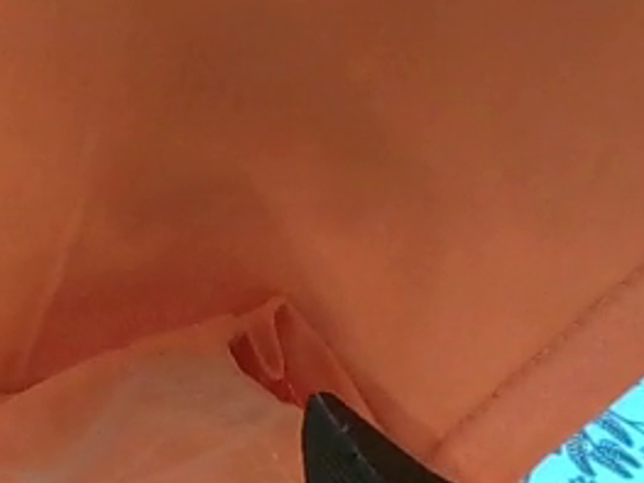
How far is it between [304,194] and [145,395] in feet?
0.16

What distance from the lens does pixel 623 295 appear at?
182mm

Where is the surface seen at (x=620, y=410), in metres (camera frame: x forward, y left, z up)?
(0.199, -0.057, -0.033)

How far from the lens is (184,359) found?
6.96 inches

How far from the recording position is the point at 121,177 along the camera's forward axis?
174mm

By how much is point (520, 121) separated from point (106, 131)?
6.9 cm

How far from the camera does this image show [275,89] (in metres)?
0.16

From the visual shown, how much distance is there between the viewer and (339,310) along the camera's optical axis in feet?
0.62

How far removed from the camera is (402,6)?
6.07 inches

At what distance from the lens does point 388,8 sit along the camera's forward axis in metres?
0.15

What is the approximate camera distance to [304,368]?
0.623 feet

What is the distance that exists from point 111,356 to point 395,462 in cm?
8.1

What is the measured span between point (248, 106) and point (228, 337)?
44mm

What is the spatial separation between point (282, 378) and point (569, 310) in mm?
54

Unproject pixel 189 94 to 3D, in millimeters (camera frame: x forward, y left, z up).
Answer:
(164, 23, 25)

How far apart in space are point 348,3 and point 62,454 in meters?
0.10

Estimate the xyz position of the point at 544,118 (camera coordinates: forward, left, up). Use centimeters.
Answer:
(16.4, -3.5, 1.9)

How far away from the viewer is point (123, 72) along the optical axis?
0.531 feet
